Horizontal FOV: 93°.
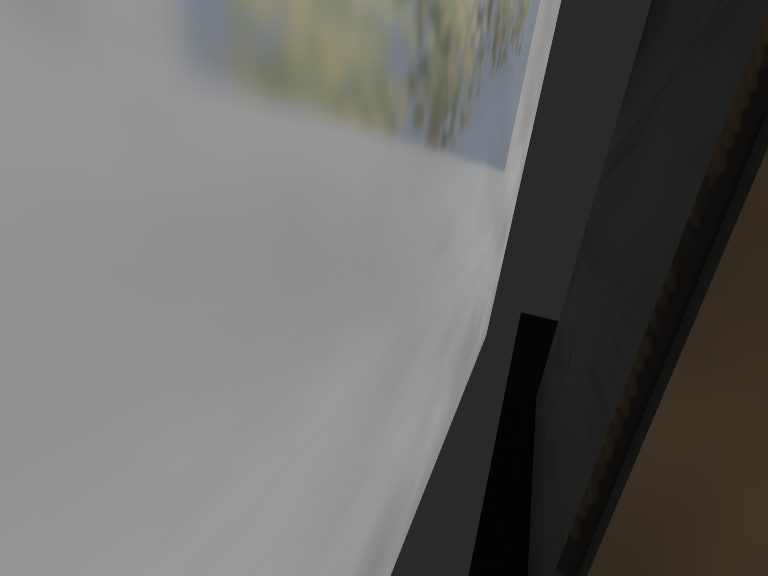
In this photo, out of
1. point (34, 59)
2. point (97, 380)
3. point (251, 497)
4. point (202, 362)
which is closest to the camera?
point (34, 59)

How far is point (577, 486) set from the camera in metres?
0.947

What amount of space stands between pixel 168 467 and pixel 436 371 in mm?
1049

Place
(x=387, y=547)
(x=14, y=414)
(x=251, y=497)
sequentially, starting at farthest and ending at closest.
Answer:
(x=387, y=547) → (x=251, y=497) → (x=14, y=414)

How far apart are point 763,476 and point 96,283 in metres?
1.050

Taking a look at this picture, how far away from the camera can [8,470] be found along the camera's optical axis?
0.553 feet

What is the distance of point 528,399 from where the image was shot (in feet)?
7.713

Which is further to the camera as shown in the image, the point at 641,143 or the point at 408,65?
the point at 641,143

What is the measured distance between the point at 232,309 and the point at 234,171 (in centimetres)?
10.2

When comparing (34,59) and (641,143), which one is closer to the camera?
(34,59)

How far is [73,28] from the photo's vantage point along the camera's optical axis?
6.07 inches

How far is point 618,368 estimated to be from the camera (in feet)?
2.793

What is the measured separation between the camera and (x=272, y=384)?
35.1cm

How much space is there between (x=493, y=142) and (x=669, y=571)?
1.235 m

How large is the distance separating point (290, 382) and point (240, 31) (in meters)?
0.302

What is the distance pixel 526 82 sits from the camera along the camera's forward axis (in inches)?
69.13

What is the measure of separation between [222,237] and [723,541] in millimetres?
1083

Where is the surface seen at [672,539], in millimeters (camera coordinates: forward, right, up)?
(773, 615, -536)

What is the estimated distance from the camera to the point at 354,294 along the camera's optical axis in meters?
0.479

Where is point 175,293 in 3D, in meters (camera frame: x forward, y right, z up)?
(0.229, -0.132, -0.003)

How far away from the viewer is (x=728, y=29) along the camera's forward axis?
0.695 meters

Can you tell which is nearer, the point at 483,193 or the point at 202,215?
the point at 202,215

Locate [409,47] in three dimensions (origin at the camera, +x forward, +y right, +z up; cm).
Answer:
(46.2, 3.3, 30.7)
